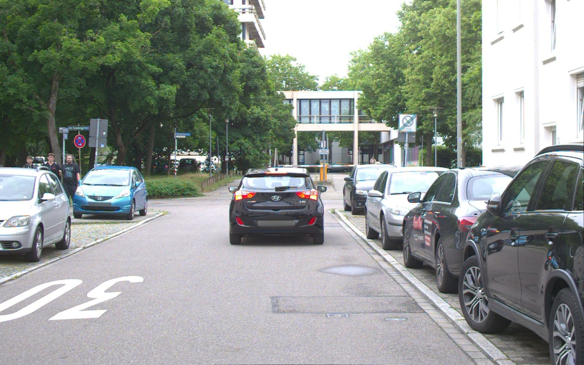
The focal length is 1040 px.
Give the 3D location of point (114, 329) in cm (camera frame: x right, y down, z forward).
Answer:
(-164, 139, 973)

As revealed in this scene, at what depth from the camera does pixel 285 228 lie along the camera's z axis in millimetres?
18515

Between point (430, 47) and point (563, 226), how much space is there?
64.2m

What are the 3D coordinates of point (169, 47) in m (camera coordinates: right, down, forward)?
(-6.10, -6.62, 52.89)

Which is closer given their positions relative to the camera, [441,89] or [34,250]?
[34,250]

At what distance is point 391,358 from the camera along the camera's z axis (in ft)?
26.8

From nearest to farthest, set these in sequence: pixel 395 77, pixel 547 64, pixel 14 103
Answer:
pixel 547 64 → pixel 14 103 → pixel 395 77

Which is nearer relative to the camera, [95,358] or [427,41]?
[95,358]

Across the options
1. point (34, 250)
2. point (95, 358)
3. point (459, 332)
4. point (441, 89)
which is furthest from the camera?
point (441, 89)

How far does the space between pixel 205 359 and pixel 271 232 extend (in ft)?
34.7

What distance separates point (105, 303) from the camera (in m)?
11.7

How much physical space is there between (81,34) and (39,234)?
3269 cm

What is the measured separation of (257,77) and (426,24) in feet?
56.6

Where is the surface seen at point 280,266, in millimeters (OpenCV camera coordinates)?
(-134, 1287, 15406)

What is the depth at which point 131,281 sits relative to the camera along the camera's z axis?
1386 cm

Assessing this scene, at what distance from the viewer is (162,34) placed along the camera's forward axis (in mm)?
52406

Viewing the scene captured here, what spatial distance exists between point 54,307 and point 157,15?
3826cm

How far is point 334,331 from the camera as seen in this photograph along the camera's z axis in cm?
951

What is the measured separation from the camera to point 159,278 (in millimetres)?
14086

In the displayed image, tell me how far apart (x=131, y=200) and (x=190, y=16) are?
24947 millimetres

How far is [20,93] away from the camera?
47.1 m

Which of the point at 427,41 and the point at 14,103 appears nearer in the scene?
the point at 14,103

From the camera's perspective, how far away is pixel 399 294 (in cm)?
1208
